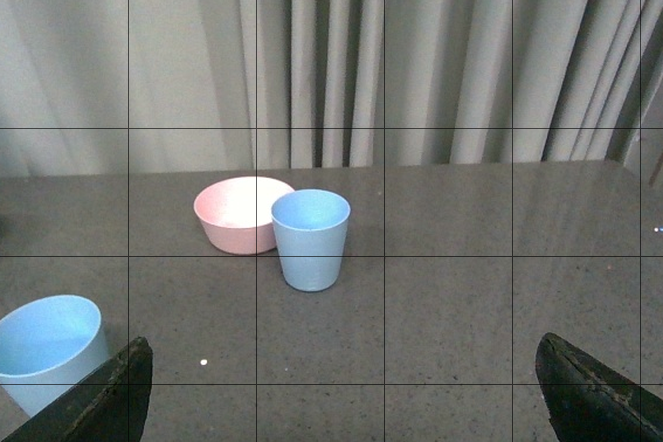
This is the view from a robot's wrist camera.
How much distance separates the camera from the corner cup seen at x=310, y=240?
16.8 inches.
